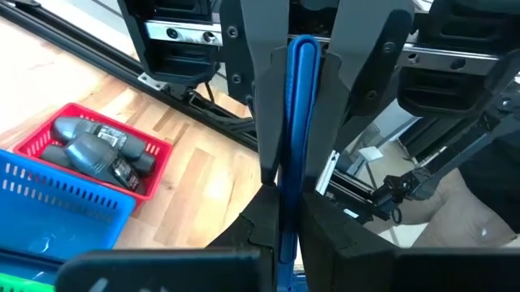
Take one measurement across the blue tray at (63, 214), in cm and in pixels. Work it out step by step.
Physical size ≈ 8.7 cm
Edge pixels: (41, 255), (68, 174)
Apparent size = √((68 − 41)² + (255 − 174)²) = 85 px
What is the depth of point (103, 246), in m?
0.306
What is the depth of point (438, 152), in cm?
67.6
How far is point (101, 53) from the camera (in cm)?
55.3
